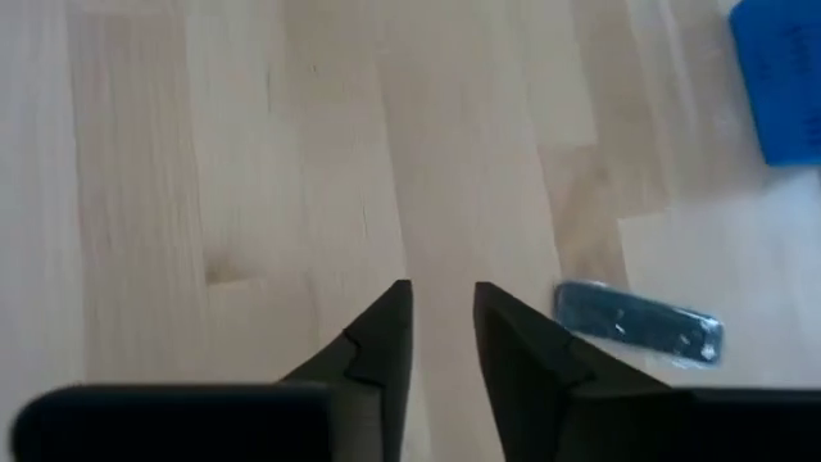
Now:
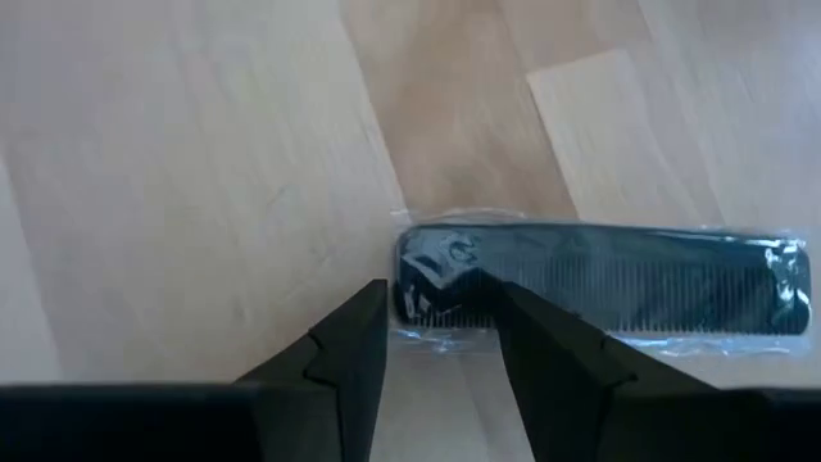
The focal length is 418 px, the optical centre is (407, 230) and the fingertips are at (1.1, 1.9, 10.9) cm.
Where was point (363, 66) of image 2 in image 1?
[550, 202]
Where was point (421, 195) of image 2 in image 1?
[568, 269]
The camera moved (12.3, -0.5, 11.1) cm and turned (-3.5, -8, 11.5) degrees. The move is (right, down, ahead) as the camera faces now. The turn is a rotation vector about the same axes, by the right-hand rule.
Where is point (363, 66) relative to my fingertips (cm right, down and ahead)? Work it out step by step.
Same point in image 1: (550, 202)
Lens distortion: small
With the camera's turn undone = (550, 202) rotated by (3.5, 8, -11.5) degrees = (608, 138)
Disparity in x = 608 - 363 = 245 px
Pixels from centre = 608 - 407 = 201 px
Depth = (focal length × move right - pixels from centre × move ahead) / disparity = (418 × 12.3 - 201 × 11.1) / 245 = (5141.4 - 2231.1) / 245 = 2910.3 / 245 = 11.9 cm
Right of the camera = (x - centre x) × depth / focal length = (363 - 407) × 11.9 / 418 = -1.3 cm
Down from the camera = (y - centre y) × depth / focal length = (66 - 230) × 11.9 / 418 = -4.7 cm
From the fingertips = (right, down, depth) - fingertips = (-1.3, -4.7, 11.9) - (1.1, 1.9, 10.9) = (-2.4, -6.6, 1.0) cm
Between the fingers? no
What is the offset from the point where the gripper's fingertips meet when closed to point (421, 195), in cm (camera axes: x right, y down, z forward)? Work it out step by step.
Same point in image 1: (568, 269)
Lens distortion: small
With the camera's turn undone = (568, 269) rotated by (3.5, 8, -11.5) degrees = (641, 204)
Disparity in x = 641 - 421 = 220 px
Pixels from centre = 641 - 407 = 234 px
Depth = (focal length × move right - pixels from centre × move ahead) / disparity = (418 × 12.3 - 234 × 11.1) / 220 = (5141.4 - 2597.4) / 220 = 2544 / 220 = 11.6 cm
Right of the camera = (x - centre x) × depth / focal length = (421 - 407) × 11.6 / 418 = 0.4 cm
Down from the camera = (y - centre y) × depth / focal length = (195 - 230) × 11.6 / 418 = -1.0 cm
From the fingertips = (right, down, depth) - fingertips = (0.4, -1.0, 11.6) - (1.1, 1.9, 10.9) = (-0.7, -2.9, 0.7) cm
Between the fingers? no
